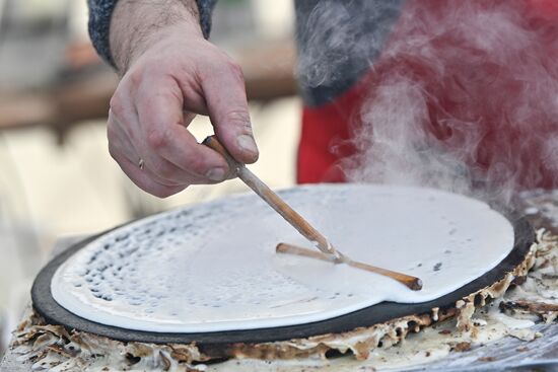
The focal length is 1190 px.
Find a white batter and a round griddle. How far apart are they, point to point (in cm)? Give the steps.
White batter: at (275, 286), depth ≈ 94.6 cm
Round griddle: at (283, 331), depth ≈ 86.2 cm
Gap across the image ≈ 2.7 cm
Depth gap = 94.6 - 86.2 = 8.4 cm
Total distance = √(gap across the image² + depth gap²) = √(2.7² + 8.4²) = 8.8 cm
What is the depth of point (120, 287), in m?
0.984
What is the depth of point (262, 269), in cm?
99.0
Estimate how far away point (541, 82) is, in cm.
121.7
